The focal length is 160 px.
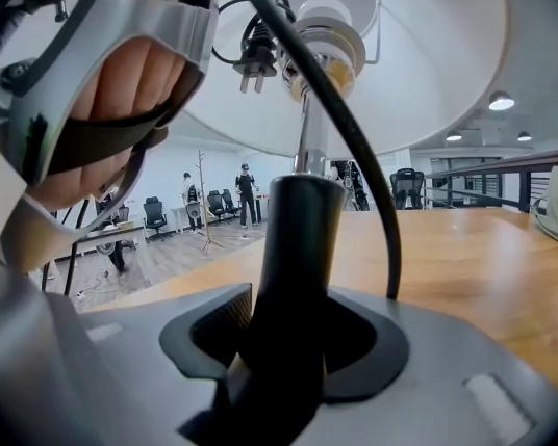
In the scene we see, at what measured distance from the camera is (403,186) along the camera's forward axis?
2.11 metres

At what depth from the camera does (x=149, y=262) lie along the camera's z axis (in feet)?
6.95

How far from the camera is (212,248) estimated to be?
266.5 cm

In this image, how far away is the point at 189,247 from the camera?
277.0 centimetres

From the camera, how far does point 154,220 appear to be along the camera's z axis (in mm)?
3475

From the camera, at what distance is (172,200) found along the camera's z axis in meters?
3.93

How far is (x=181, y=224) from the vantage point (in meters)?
3.93
